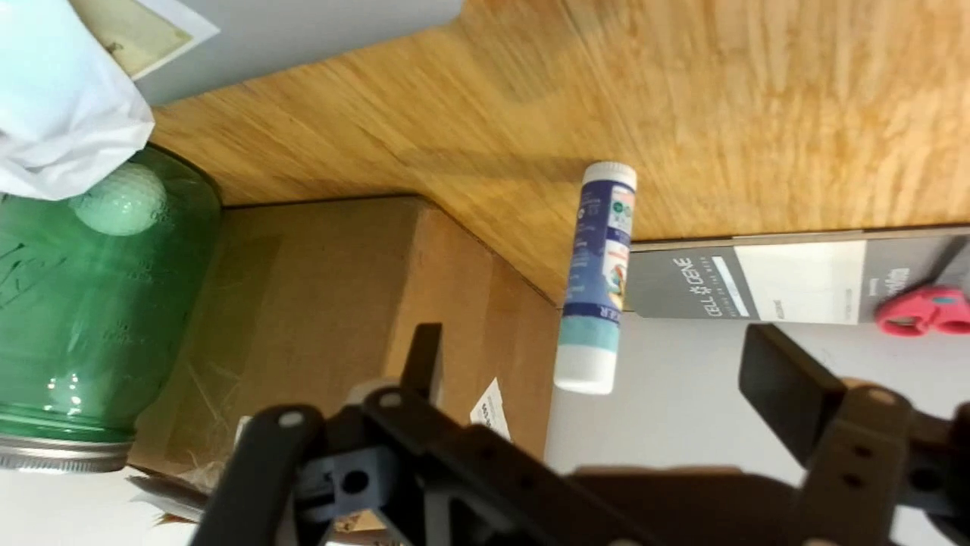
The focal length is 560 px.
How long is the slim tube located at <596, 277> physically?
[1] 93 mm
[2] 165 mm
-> [1] 93 mm
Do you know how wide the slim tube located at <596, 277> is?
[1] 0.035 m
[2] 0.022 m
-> [2] 0.022 m
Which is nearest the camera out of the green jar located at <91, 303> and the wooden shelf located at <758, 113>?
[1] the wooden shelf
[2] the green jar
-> [1] the wooden shelf
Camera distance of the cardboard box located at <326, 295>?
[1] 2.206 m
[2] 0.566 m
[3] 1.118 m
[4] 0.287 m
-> [4] 0.287 m
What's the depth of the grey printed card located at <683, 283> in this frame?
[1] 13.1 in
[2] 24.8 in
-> [1] 13.1 in
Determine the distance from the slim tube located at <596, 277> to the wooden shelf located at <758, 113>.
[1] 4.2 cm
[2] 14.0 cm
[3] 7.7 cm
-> [3] 7.7 cm
